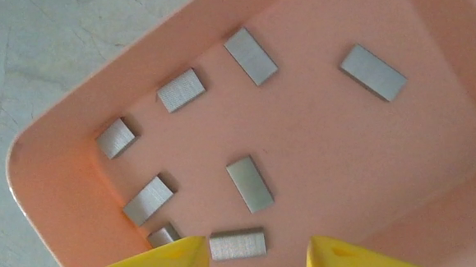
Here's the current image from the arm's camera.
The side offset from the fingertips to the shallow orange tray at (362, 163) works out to 5.0 centimetres to the right.
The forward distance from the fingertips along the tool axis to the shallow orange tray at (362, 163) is 6.1 centimetres.
